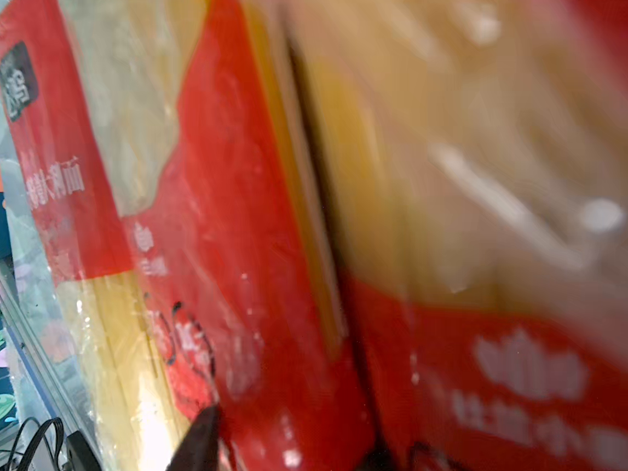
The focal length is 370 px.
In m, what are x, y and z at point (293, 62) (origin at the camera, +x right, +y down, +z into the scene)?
(-0.004, -0.029, 0.065)

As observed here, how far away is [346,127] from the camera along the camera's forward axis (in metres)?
0.061

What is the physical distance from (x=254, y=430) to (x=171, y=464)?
1.8 centimetres

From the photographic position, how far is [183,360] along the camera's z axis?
94 mm

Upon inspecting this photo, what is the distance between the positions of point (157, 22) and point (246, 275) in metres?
0.053

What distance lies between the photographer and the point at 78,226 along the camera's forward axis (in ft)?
0.431

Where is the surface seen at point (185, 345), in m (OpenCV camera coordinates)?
(-0.032, 0.026, 0.091)

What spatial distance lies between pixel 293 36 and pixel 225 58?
1.3cm

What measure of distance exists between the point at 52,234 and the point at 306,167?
5.20 inches

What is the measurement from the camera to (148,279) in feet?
0.320

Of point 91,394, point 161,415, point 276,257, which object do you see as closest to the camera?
point 276,257

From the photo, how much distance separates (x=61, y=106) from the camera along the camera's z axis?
0.120 m

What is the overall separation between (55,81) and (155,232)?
0.260 ft

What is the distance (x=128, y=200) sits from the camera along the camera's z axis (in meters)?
0.096

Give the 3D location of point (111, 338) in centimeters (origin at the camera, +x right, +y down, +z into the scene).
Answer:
(-7.7, 3.7, 13.3)

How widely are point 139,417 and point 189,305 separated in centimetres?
7.5

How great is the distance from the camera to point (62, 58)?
11.5cm

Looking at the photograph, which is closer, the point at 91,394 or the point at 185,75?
the point at 185,75

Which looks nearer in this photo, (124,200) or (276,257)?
(276,257)

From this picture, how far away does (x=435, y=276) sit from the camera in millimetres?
58

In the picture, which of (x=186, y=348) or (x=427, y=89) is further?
(x=186, y=348)

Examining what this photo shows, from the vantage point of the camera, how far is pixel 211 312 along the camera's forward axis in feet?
0.263

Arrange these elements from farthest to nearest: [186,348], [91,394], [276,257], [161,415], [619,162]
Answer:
[91,394] → [161,415] → [186,348] → [276,257] → [619,162]
